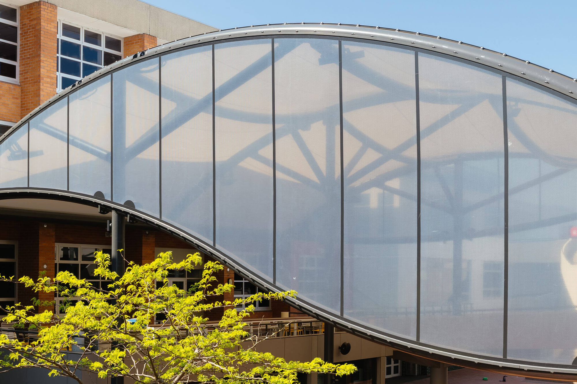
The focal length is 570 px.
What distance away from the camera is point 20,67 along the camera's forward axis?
24500mm

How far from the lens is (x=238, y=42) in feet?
43.5

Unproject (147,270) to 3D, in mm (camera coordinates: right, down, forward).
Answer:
(-2451, 1377, 10008)

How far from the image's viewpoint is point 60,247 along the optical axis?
23.6 m

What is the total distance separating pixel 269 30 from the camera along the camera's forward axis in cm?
1269

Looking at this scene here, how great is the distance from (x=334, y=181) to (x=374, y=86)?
6.69ft

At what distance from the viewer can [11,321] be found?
2006 cm

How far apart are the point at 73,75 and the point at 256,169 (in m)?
17.0

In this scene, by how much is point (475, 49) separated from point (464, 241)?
11.3 ft

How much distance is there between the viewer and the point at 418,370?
123ft

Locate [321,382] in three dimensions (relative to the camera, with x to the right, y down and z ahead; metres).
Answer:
(1.52, 8.88, 26.67)

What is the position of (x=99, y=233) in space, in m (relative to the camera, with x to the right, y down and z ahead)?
(-8.23, 1.80, 25.06)

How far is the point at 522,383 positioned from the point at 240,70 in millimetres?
34059

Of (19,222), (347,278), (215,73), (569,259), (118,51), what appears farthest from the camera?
(118,51)

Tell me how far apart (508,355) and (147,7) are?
2488cm

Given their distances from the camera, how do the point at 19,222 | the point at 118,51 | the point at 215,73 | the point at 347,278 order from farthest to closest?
the point at 118,51 → the point at 19,222 → the point at 215,73 → the point at 347,278

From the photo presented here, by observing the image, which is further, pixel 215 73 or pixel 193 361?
pixel 215 73

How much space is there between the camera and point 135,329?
32.2 ft

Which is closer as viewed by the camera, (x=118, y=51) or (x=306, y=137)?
(x=306, y=137)

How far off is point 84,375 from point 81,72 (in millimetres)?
15958

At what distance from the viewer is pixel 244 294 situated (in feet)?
101

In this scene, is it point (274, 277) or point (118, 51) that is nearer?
point (274, 277)

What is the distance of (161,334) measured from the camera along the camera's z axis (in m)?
9.52
